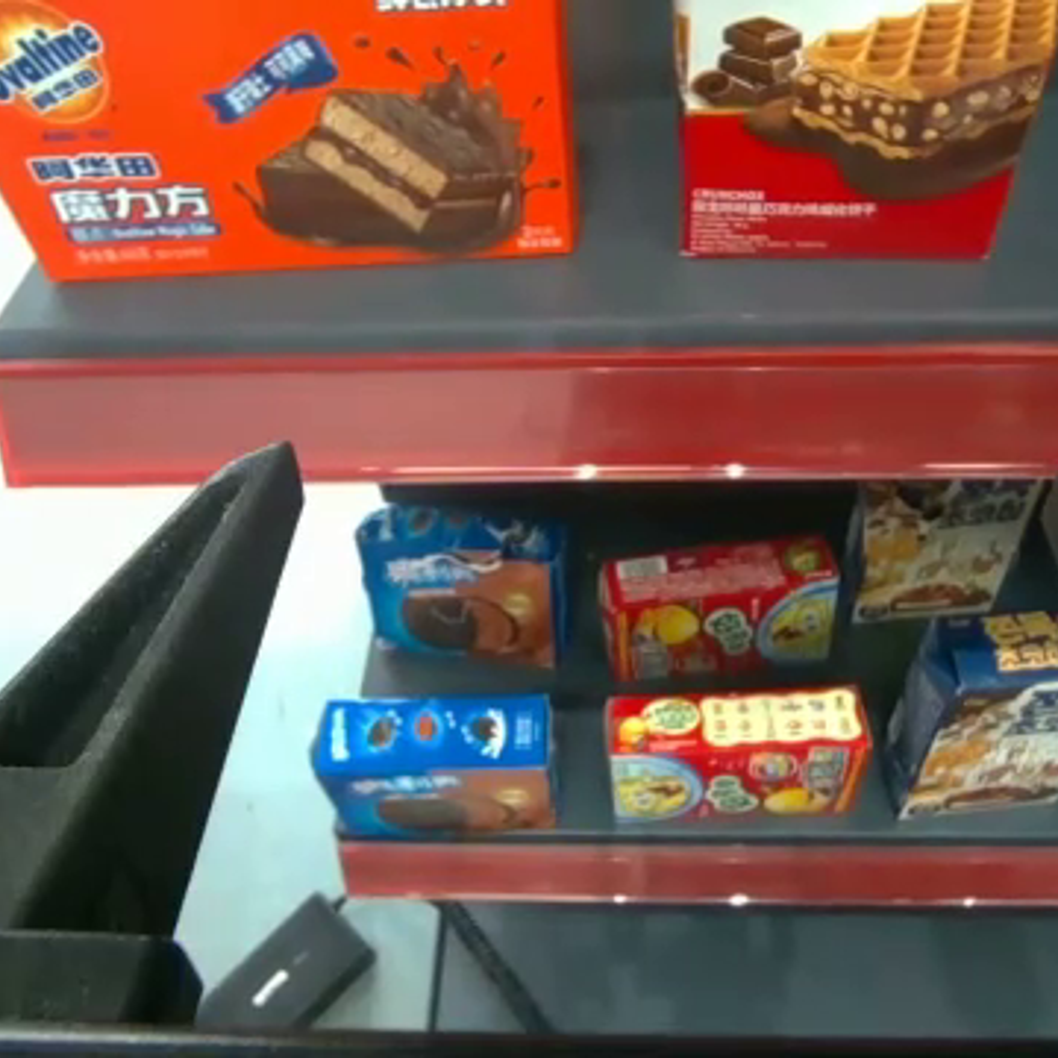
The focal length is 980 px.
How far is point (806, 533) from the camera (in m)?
0.65
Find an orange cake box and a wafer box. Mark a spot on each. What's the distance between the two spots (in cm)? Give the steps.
Orange cake box: at (216, 133), depth ≈ 27.3 cm
Wafer box: at (862, 101), depth ≈ 26.1 cm
Difference in the image plane ≈ 17.7 cm
Depth difference = 27.3 - 26.1 = 1.2 cm
Total distance = √(difference in the image plane² + depth difference²) = √(17.7² + 1.2²) = 17.7 cm
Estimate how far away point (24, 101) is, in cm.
26.9
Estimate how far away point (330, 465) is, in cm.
30.2
